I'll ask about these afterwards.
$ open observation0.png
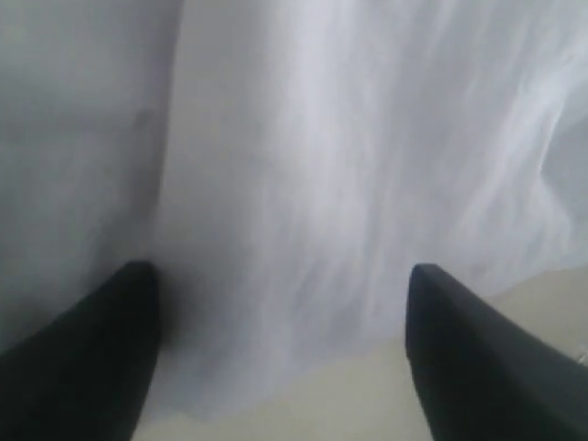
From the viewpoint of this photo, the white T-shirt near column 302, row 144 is 13.8 centimeters away.
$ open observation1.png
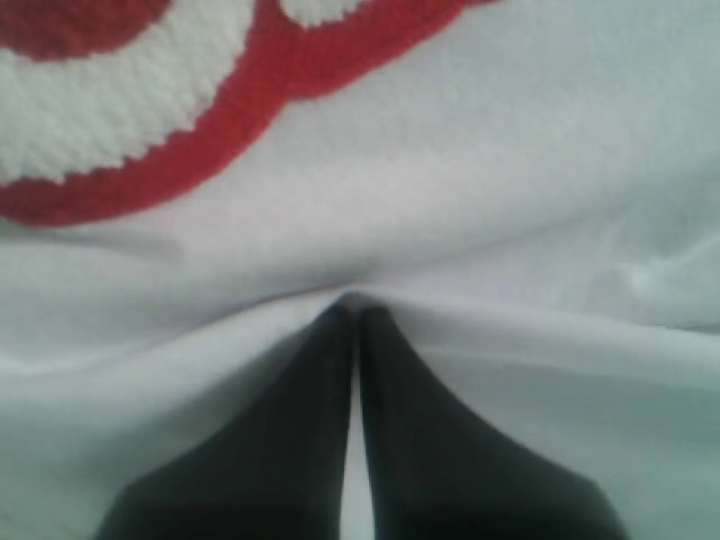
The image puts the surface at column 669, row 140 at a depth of 12.4 centimeters.
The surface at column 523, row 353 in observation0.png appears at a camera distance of 9.0 centimeters.
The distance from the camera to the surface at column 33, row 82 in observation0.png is 10.1 centimeters.
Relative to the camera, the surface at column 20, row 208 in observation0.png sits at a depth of 11.2 centimeters.
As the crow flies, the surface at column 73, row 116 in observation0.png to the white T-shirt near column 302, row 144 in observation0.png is 5.5 centimeters.
